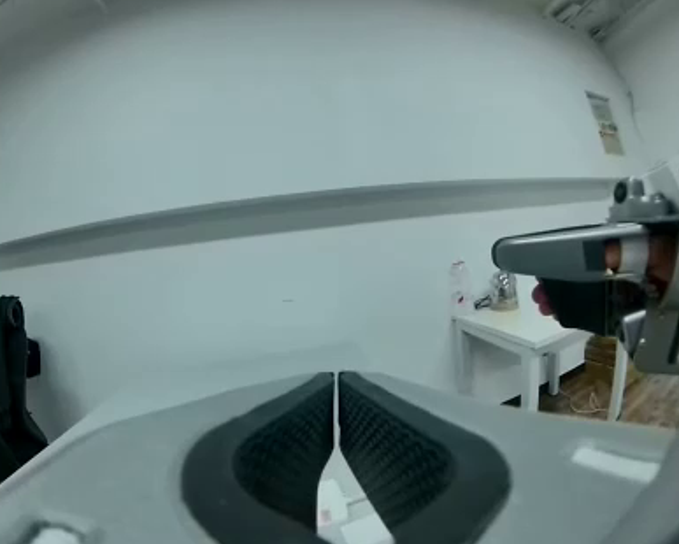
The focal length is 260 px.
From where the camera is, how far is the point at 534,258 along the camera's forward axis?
0.502 ft

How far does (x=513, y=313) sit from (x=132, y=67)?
2502 mm

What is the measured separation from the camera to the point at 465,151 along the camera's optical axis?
1264 millimetres

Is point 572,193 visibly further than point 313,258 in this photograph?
Yes

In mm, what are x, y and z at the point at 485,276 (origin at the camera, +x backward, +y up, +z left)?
(-1450, -36, -856)

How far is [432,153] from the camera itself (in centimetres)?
123.7

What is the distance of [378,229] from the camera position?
4.475 ft

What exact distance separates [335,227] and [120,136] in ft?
4.109

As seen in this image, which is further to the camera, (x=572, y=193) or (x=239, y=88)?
(x=572, y=193)

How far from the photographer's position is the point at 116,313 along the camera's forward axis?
121.4 centimetres

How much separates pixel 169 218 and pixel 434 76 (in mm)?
1671

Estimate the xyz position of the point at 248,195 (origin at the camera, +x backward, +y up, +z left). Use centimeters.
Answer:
(-112.7, 34.2, 41.4)

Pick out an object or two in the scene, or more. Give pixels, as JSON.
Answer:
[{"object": "strip", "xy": [351, 522]}]

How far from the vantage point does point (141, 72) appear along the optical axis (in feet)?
3.337

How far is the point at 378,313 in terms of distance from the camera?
137.8 centimetres

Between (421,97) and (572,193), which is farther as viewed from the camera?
(572,193)

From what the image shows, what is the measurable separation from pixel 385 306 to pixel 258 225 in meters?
0.776

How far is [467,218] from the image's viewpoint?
142.5 centimetres
